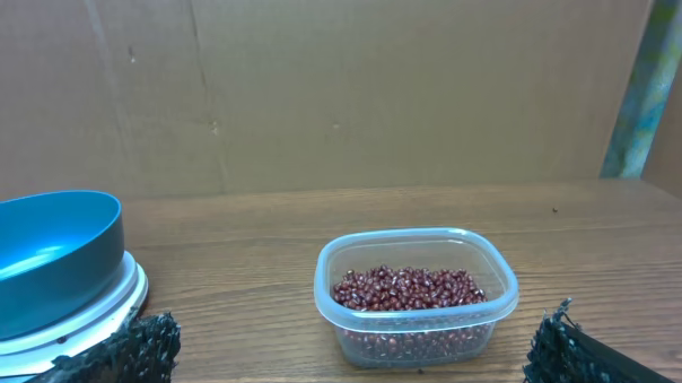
Check the distance from my fingertips to the blue bowl at <61, 226>. Measure in m.
Answer:
0.427 metres
How far must the arm move sideways so the gripper is aligned with the scale at <31, 350> (m)?
Answer:
0.264 metres to the left
vertical offset, wrist-cam image, gripper line to the scale at <31, 350>
Measure in m.
Answer:
0.159 metres down
